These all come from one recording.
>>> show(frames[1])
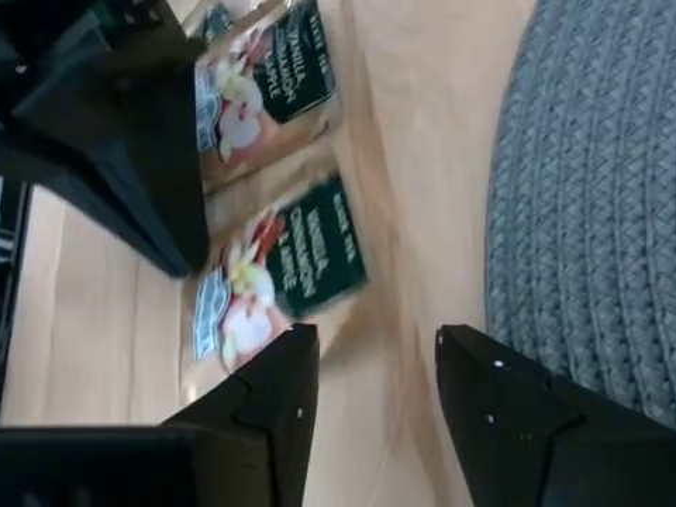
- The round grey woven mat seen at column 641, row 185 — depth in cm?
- about 9.3 centimeters
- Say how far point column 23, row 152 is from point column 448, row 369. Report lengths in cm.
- about 14.1 centimeters
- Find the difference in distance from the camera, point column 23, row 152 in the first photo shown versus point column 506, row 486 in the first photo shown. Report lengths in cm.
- about 6.8 centimeters
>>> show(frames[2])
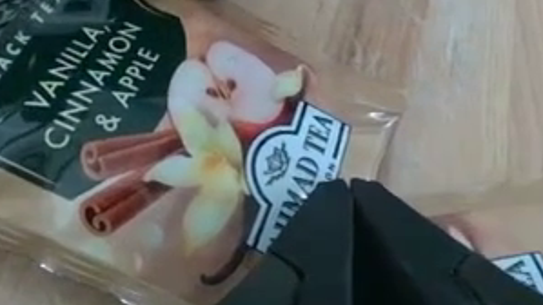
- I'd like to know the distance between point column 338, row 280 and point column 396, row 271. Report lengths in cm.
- about 0.9 centimeters
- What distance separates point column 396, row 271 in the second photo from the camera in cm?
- about 7.4 centimeters
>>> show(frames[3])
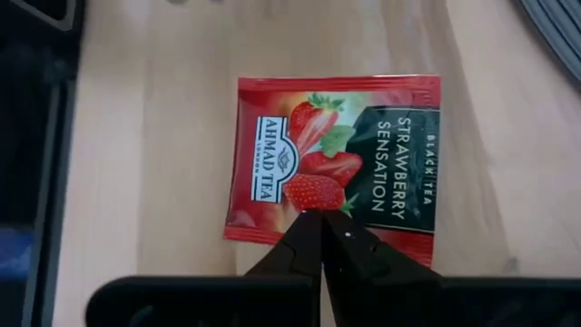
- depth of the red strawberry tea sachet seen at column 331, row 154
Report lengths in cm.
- about 10.0 centimeters
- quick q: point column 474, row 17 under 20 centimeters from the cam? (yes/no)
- yes
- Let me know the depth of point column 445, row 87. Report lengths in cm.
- about 9.9 centimeters
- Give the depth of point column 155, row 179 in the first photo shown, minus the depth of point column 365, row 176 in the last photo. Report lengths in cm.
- 5.7 centimeters
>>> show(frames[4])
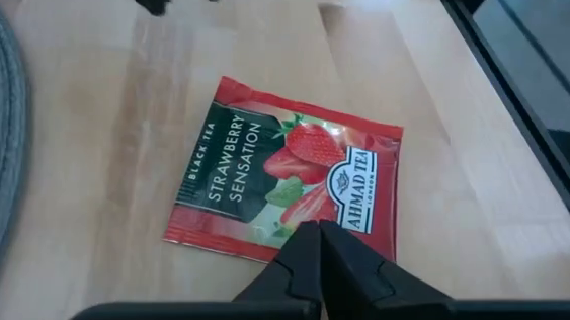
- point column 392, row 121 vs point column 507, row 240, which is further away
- point column 392, row 121
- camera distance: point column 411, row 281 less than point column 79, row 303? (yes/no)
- yes
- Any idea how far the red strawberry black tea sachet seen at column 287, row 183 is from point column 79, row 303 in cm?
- about 8.1 centimeters
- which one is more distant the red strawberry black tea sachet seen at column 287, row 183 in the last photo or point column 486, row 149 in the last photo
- point column 486, row 149 in the last photo
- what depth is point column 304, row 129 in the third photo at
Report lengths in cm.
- about 10.3 centimeters
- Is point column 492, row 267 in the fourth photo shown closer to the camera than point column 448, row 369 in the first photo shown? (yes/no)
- no
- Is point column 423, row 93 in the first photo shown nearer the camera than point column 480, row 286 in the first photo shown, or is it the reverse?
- point column 480, row 286 in the first photo shown
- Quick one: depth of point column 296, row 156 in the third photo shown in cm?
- about 10.2 centimeters
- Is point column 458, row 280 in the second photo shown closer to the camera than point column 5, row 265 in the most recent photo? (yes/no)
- yes
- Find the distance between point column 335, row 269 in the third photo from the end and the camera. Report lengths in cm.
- about 7.3 centimeters
